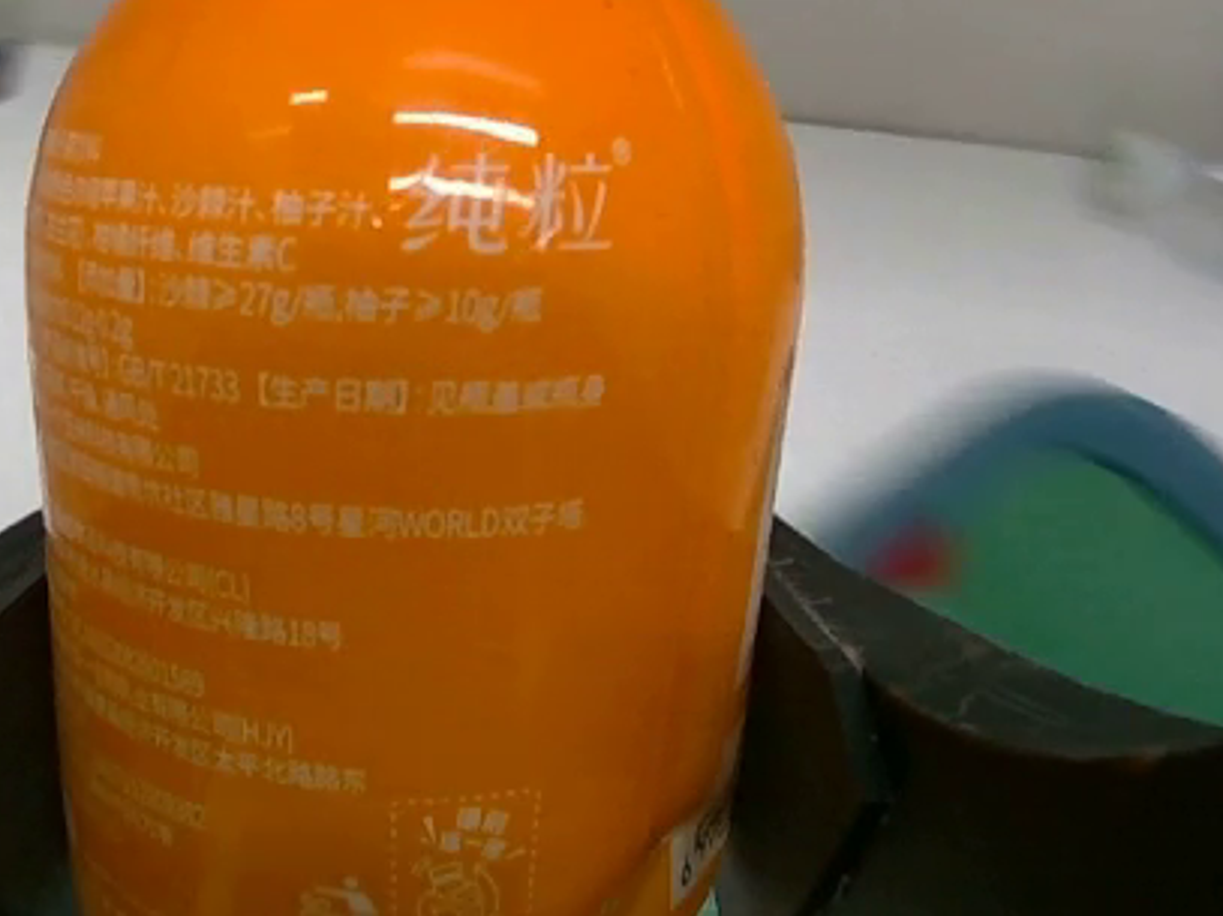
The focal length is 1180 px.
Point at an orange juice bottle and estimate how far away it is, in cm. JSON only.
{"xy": [416, 376], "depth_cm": 7.2}
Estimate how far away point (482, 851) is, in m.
0.08
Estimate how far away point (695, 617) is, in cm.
8.7
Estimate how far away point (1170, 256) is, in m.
0.60
